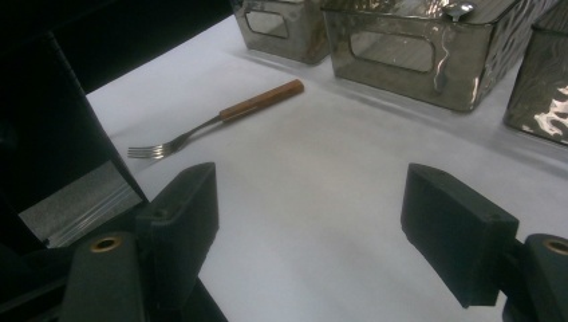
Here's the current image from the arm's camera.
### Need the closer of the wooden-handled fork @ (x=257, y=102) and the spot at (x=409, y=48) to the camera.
the spot at (x=409, y=48)

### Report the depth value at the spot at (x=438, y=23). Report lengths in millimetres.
206 mm

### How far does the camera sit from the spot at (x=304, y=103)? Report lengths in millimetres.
313 mm

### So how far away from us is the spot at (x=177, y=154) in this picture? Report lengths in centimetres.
30.9 cm

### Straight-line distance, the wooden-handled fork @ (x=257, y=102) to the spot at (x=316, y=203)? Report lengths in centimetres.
14.7 cm

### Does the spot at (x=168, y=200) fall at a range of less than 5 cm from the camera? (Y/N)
N

